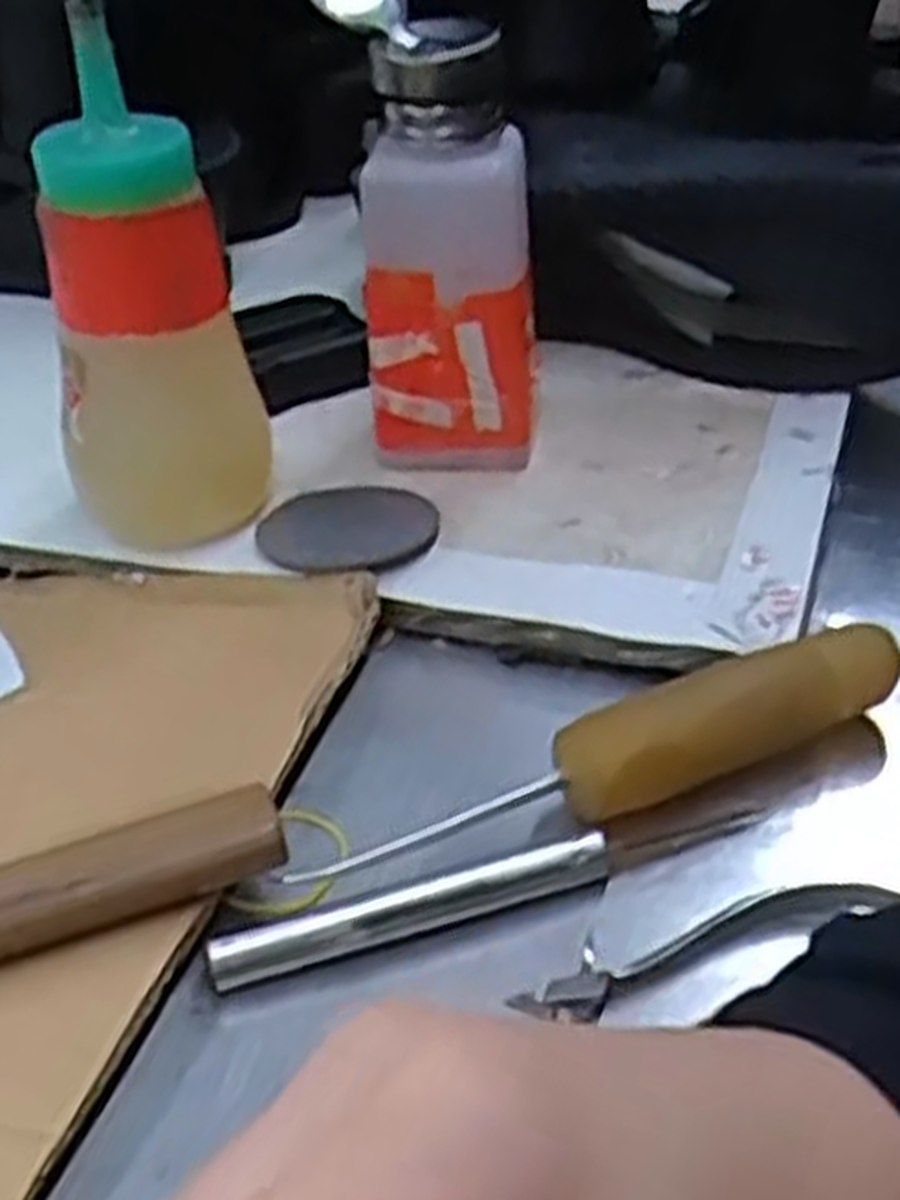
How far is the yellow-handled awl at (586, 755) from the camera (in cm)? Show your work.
Endpoints: (282, 883), (894, 638)
Actual size ≈ 17.5 cm
Apparent size = √((894 − 282)² + (883 − 638)²) = 659 px
Focal length ≈ 1420 px
Distance from the camera = focal length × actual size / apparent size = 1420 × 17.5 / 659 = 37.7 cm
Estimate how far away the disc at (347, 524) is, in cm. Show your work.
Endpoints: (255, 530), (439, 530)
Actual size ≈ 5.9 cm
Apparent size = 439 − 255 = 184 px
Distance from the camera = focal length × actual size / apparent size = 1420 × 5.9 / 184 = 45.5 cm
